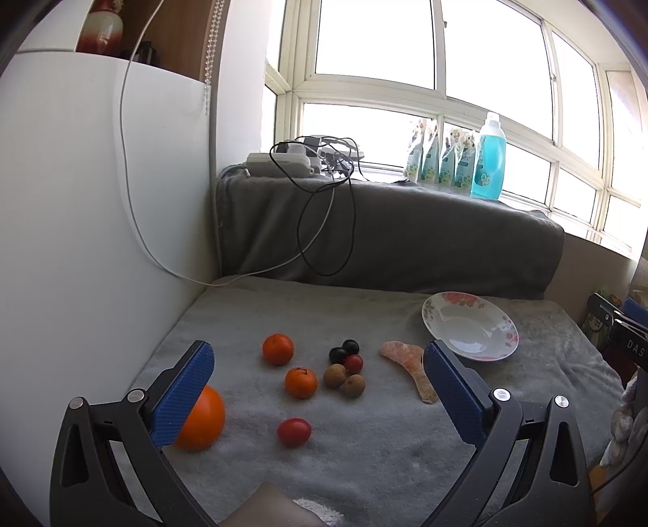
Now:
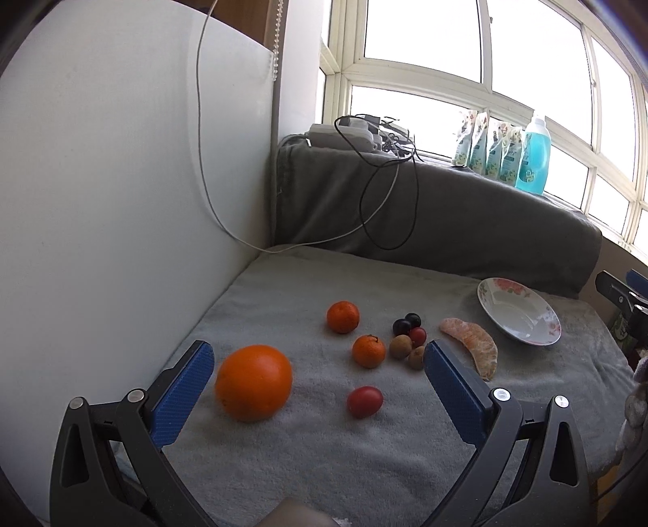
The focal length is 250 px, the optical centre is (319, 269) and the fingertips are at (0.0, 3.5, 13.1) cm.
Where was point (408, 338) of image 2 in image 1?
[342, 367]
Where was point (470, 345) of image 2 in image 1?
[410, 369]
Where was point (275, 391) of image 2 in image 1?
[207, 425]
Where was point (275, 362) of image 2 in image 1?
[207, 397]
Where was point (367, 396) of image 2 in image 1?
[295, 428]
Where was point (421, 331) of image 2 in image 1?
[357, 359]
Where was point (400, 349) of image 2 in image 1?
[333, 378]
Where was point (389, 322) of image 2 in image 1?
[326, 351]
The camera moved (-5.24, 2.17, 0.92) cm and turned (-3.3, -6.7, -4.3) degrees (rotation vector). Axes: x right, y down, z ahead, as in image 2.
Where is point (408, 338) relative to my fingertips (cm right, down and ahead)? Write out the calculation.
Match in image 1: (342, 367)
Lens distortion: too large to triangulate
Estimated depth ~ 27.1 cm
Right of the camera ~ 10.4 cm
Down from the camera ~ 8.0 cm
From the fingertips = (right, down, depth) - fingertips = (10.4, 8.0, 27.1) - (0.0, 3.5, 13.1) = (10.4, 4.5, 14.0) cm
Between the fingers? no
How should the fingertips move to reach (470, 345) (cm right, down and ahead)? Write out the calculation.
Match in image 1: (410, 369)
Lens distortion: too large to triangulate
Estimated depth ~ 26.6 cm
Right of the camera ~ 19.2 cm
Down from the camera ~ 9.6 cm
From the fingertips = (right, down, depth) - fingertips = (19.2, 9.6, 26.6) - (0.0, 3.5, 13.1) = (19.2, 6.1, 13.5) cm
Between the fingers? no
